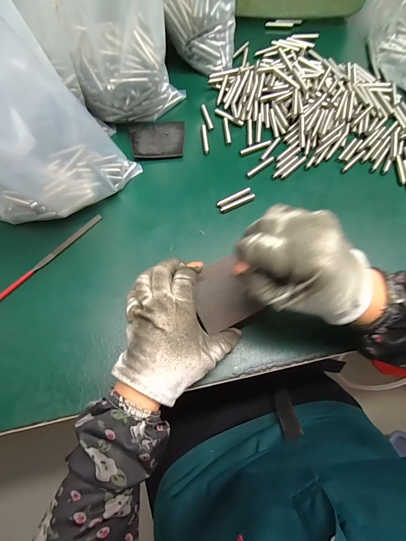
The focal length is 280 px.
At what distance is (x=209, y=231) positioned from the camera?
1.136 ft

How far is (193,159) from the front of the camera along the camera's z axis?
392mm

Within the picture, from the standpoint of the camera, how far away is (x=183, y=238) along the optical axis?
344mm

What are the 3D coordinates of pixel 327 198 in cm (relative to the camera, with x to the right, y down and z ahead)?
(16.6, -9.5, 37.5)

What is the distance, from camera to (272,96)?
0.43 metres

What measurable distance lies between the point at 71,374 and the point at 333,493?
0.25 meters

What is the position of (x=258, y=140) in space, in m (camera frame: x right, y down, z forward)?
(0.080, -0.185, 0.403)

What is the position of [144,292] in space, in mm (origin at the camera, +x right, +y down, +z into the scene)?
(-57, 22, 276)

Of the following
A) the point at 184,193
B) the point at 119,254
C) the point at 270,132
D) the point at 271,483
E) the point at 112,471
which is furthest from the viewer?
the point at 270,132

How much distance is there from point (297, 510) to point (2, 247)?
15.41 inches

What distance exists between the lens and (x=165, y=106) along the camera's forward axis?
1.365ft

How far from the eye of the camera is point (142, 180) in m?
0.38

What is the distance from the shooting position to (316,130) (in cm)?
40.1

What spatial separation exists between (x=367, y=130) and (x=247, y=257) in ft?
1.14

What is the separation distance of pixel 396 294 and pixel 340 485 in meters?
0.16

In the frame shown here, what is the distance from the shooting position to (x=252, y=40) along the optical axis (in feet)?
1.73

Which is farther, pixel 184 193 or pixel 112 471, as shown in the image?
pixel 184 193

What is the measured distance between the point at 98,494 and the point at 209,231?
267 millimetres

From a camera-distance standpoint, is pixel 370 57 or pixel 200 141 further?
pixel 370 57

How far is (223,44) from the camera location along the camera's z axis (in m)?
0.43

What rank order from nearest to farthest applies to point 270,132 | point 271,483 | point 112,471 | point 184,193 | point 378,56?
point 112,471 → point 271,483 → point 184,193 → point 270,132 → point 378,56

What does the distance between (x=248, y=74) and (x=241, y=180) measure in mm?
181

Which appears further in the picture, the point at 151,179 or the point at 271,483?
the point at 151,179
